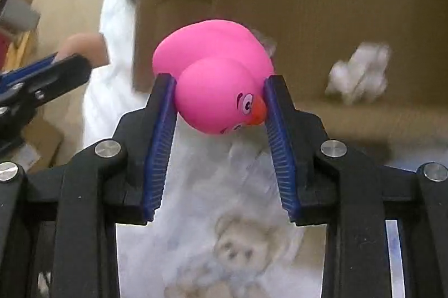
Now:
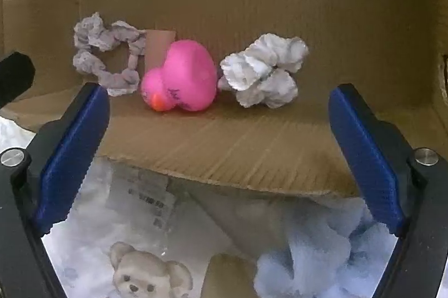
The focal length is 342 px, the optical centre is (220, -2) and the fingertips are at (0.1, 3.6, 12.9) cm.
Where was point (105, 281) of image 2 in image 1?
[206, 250]
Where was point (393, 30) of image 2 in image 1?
out of view
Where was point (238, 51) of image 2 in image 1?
[344, 59]
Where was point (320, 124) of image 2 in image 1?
[404, 112]
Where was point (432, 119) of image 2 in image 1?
out of view
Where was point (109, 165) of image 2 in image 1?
[230, 147]
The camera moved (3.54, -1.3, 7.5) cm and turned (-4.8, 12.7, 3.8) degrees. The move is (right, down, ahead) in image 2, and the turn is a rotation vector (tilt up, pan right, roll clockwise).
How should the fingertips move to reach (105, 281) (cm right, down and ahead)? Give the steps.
Same point in image 1: (206, 250)
Lens distortion: too large to triangulate
Depth ≈ 19.1 cm
Right of the camera ≈ -9.2 cm
Down from the camera ≈ 22.6 cm
Offset = (right, down, depth) - fingertips = (-9.2, 22.6, 19.1) - (0.1, 3.6, 12.9) = (-9.3, 19.0, 6.2) cm
Between the fingers? no
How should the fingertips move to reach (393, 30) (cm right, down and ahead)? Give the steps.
Same point in image 1: out of view, so can't triangulate
Depth ≈ 18.0 cm
Right of the camera ≈ 10.0 cm
Down from the camera ≈ 1.8 cm
Offset = (right, down, depth) - fingertips = (10.0, 1.8, 18.0) - (0.1, 3.6, 12.9) = (9.9, -1.8, 5.1) cm
Between the fingers? no
